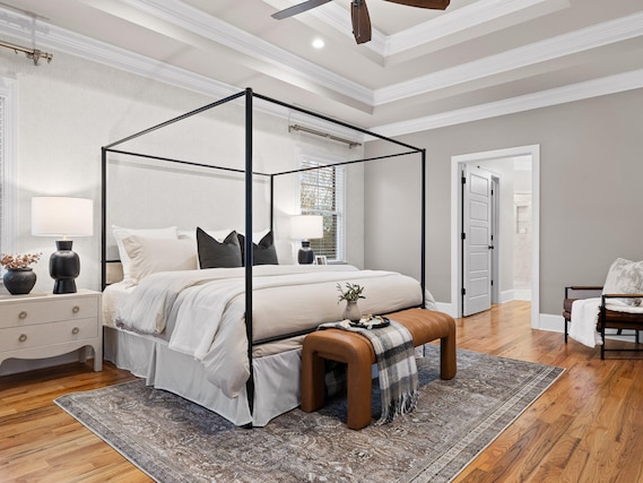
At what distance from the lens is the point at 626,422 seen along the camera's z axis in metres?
2.35

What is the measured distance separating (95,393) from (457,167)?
4618 mm

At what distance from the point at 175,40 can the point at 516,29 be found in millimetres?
2931

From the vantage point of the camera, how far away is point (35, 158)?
3.41 m

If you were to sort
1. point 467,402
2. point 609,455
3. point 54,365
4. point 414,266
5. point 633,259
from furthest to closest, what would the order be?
point 414,266 → point 633,259 → point 54,365 → point 467,402 → point 609,455

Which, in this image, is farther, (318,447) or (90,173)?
(90,173)

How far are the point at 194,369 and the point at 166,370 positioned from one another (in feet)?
1.14

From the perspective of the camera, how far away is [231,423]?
2378 millimetres

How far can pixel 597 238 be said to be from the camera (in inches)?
174

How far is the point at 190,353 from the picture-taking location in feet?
8.08

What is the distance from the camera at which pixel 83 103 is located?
368cm

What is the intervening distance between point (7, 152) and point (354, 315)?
112 inches

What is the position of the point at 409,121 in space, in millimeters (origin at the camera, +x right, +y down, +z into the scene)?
(1208, -1638, 5852)

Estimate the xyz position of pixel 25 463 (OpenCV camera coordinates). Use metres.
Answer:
(-1.35, 1.01, 2.00)

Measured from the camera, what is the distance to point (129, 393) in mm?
2854

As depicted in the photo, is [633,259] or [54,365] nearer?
[54,365]

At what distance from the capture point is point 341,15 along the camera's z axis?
3.88m

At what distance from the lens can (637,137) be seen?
4163 millimetres

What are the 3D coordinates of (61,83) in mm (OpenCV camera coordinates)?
(-2102, -1282, 3555)

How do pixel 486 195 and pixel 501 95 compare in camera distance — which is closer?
pixel 501 95

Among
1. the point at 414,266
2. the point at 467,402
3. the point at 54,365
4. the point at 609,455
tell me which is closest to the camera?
the point at 609,455

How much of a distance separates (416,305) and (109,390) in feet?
7.72

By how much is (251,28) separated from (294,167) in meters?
1.95
